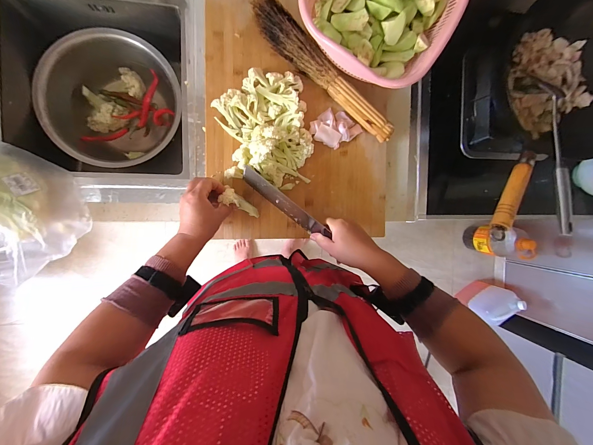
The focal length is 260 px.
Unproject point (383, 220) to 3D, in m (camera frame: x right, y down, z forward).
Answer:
(0.196, -0.004, 0.578)

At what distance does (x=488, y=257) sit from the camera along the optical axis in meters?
1.47

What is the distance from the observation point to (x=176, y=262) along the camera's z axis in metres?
0.41

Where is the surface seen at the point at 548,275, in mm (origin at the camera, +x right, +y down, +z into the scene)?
(1221, 255, 1251)

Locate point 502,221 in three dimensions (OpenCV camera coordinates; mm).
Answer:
(356, -3, 446)

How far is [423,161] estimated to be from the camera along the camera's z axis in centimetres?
59.9

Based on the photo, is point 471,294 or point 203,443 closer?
point 203,443

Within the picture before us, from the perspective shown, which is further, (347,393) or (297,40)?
(297,40)

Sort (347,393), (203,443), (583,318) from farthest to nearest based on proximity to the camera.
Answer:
(583,318), (347,393), (203,443)

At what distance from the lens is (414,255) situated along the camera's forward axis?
4.630 feet

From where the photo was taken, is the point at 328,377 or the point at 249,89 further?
the point at 249,89

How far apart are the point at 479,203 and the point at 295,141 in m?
0.58

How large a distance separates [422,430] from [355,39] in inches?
20.98

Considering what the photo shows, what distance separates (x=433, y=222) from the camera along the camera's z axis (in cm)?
147.4

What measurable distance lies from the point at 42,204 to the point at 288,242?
936 millimetres

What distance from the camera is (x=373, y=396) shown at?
212 mm

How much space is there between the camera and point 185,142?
0.53 m

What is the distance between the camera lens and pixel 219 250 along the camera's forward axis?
4.109 ft

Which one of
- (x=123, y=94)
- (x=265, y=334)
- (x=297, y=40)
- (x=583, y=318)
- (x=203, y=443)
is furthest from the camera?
(x=583, y=318)

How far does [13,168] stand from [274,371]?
53.2 centimetres

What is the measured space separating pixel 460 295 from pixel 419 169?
1143mm

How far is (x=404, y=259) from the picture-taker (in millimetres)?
1417

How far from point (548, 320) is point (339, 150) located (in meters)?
1.50
